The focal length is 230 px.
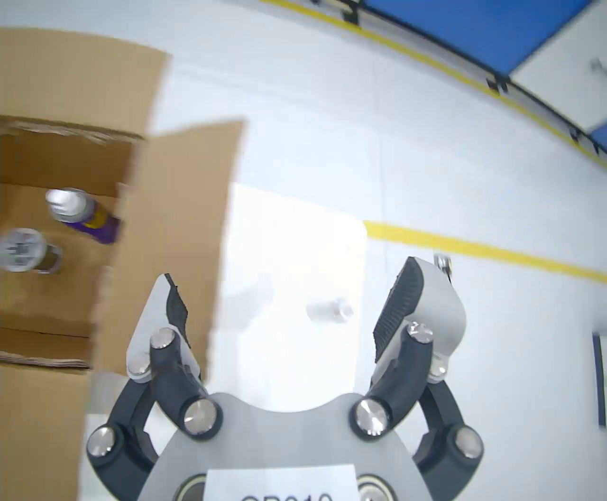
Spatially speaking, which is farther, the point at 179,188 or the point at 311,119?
the point at 311,119

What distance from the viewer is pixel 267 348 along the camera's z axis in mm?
368

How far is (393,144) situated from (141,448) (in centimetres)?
162.1

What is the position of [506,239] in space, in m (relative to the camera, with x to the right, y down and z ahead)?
(1.409, -0.103, 1.454)

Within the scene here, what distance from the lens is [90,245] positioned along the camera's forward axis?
32.6 cm

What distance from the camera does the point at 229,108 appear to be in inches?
44.31

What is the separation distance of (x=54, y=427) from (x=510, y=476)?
1917mm

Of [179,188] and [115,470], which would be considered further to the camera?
[179,188]

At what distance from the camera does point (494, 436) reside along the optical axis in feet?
3.59

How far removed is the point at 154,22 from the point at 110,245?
1.60 m

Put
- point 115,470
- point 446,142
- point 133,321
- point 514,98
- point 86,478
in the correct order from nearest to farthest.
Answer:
point 115,470, point 133,321, point 86,478, point 446,142, point 514,98

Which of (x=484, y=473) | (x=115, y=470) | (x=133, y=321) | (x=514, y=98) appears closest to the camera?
(x=115, y=470)

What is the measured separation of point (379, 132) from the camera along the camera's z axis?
135.8cm

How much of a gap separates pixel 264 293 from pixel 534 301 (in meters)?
1.93

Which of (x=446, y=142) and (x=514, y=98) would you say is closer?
(x=446, y=142)

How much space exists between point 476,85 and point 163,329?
2815 mm

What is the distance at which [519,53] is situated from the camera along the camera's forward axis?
1.58m

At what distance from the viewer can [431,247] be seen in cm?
125.1

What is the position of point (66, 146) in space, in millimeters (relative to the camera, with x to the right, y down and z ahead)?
(-239, -114, 223)

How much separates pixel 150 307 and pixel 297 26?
200.8 centimetres

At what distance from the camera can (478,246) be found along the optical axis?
4.461 feet

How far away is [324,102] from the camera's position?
1300 mm

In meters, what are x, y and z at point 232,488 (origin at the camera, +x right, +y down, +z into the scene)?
(-0.013, 0.047, 0.045)
